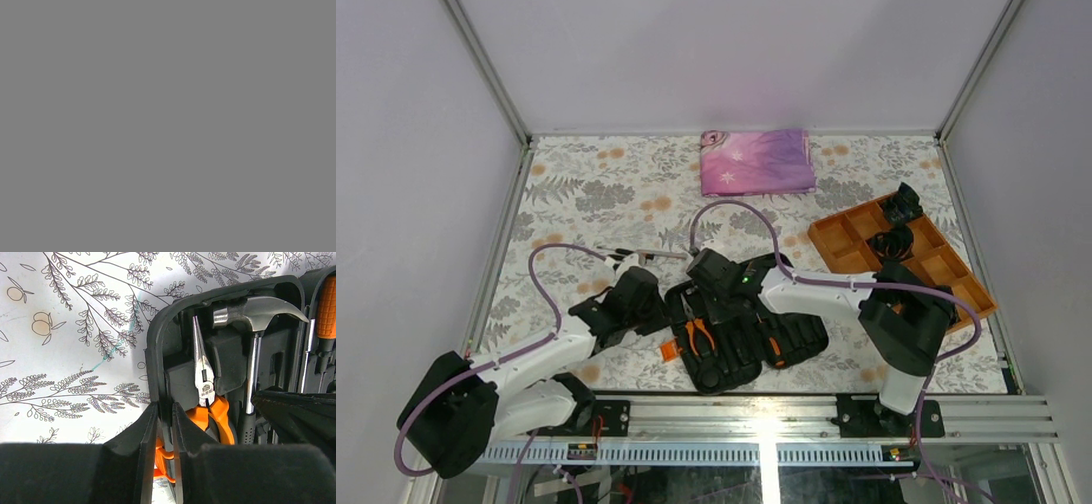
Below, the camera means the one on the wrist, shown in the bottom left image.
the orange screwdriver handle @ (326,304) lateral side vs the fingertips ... Right.
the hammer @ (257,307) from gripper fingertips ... 9.9 cm.
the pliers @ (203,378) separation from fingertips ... 3.9 cm.
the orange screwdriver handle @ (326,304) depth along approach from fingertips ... 11.0 cm.
